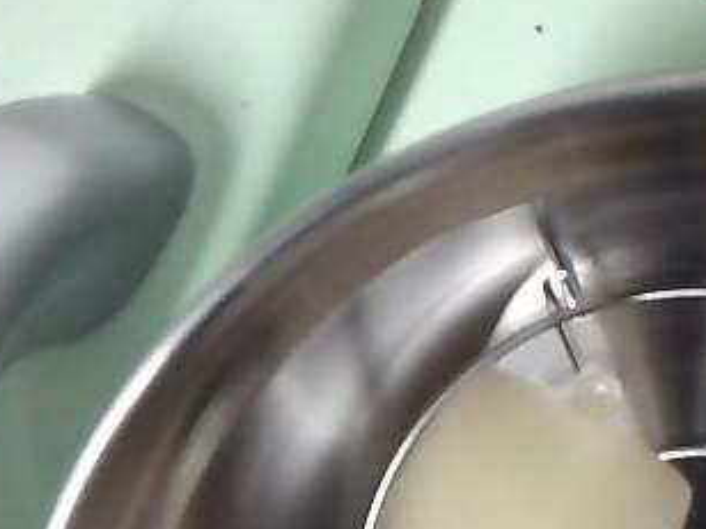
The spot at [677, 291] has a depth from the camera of 14.6 cm.
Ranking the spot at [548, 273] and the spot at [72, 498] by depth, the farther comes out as the spot at [548, 273].
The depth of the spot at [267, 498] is 13.9 cm.
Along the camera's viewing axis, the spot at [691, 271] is 14.3 cm out.
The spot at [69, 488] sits 10.9 cm from the camera.
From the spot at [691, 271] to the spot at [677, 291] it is 0.4 cm.
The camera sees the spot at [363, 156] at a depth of 18.3 cm.
